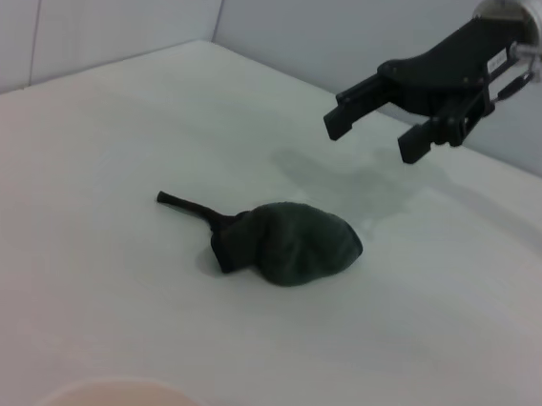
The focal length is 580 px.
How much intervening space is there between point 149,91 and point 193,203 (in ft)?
0.732

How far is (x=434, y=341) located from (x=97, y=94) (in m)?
0.394

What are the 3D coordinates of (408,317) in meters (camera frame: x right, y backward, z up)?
(0.100, -0.423, -0.083)

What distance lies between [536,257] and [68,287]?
444 mm

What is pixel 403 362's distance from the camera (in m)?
0.377

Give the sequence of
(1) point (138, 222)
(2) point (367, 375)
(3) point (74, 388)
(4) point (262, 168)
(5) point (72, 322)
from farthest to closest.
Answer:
(4) point (262, 168) > (1) point (138, 222) > (2) point (367, 375) > (5) point (72, 322) > (3) point (74, 388)

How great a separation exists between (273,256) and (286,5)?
0.542 metres

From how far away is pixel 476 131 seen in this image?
816mm

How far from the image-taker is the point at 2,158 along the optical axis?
435 millimetres

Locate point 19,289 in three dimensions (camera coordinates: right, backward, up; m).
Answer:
(-0.141, -0.330, -0.049)

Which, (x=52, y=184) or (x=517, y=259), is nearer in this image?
(x=52, y=184)

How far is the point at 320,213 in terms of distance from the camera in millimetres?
432

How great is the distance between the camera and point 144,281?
1.203ft

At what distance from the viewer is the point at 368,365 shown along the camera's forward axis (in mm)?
364

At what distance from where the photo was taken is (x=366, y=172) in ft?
2.059

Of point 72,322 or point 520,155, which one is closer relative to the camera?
point 72,322

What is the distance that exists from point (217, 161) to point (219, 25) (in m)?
0.413

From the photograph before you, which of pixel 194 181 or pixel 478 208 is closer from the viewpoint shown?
pixel 194 181

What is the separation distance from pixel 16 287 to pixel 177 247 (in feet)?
0.364

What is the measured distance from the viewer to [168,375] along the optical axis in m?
0.309

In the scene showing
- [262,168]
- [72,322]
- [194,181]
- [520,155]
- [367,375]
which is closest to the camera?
[72,322]

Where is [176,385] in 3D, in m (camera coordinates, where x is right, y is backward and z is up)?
(-0.049, -0.305, -0.095)

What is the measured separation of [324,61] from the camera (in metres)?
0.850
